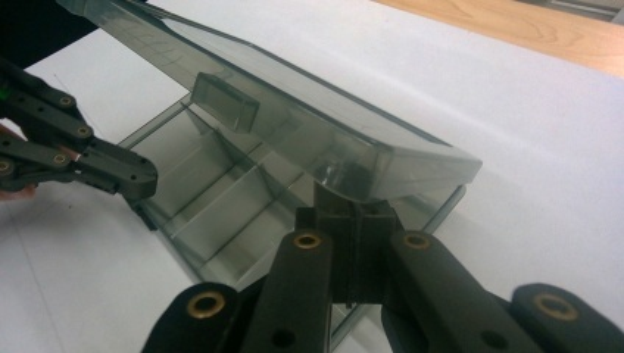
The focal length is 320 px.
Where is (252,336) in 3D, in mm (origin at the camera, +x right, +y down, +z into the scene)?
(-9, 24, 49)

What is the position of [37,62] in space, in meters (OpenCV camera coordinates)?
(-0.381, -0.158, 0.442)

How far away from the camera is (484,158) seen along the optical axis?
21.9 centimetres

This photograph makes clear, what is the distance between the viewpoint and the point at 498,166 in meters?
0.213

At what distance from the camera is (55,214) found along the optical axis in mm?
254

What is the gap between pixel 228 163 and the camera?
243 mm

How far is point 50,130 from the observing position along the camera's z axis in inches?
7.05

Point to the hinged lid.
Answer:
[309, 125]

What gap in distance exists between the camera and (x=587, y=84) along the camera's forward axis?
0.238 meters

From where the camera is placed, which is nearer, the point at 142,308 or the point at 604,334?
the point at 604,334

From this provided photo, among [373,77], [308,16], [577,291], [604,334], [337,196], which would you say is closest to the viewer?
[604,334]

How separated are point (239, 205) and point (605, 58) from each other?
33.1 cm

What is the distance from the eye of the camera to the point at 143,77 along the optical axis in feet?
1.124

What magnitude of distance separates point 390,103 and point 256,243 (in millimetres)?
153

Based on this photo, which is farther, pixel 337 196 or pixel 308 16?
pixel 308 16

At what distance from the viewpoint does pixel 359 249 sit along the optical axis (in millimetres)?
79

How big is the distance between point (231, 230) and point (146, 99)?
195 mm
